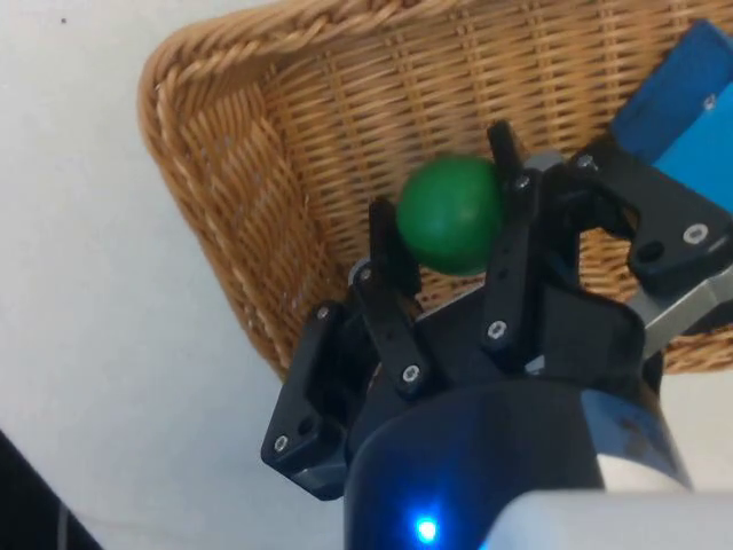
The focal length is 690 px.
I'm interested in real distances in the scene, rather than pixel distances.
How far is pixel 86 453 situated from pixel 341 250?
256 mm

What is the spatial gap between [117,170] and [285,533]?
11.66 inches

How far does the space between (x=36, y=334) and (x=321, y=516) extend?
0.22 meters

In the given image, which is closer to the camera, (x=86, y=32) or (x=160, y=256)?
(x=86, y=32)

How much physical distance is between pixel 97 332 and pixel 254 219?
16.2 centimetres

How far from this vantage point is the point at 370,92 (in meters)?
0.28

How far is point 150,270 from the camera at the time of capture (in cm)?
36.9

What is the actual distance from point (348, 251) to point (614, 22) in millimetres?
147

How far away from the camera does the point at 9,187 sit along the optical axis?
1.132 ft

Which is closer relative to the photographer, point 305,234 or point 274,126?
point 274,126

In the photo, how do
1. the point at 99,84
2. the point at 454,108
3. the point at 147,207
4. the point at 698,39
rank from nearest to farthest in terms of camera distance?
the point at 698,39
the point at 454,108
the point at 99,84
the point at 147,207

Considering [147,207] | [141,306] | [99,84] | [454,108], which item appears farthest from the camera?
[141,306]

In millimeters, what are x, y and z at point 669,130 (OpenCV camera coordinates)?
(103, -54, 240)

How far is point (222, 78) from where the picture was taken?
0.813 feet

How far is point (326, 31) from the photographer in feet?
0.72

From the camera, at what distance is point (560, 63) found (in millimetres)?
271

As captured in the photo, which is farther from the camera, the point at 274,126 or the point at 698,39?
the point at 274,126

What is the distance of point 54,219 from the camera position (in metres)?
0.35

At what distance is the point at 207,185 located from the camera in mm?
265

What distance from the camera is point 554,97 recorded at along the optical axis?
27.9cm

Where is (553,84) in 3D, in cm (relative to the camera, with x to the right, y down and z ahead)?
(7.3, -8.0, 27.6)

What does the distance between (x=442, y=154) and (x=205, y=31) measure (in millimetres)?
114

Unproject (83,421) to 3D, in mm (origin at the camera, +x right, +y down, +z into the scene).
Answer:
(-182, 85, 447)
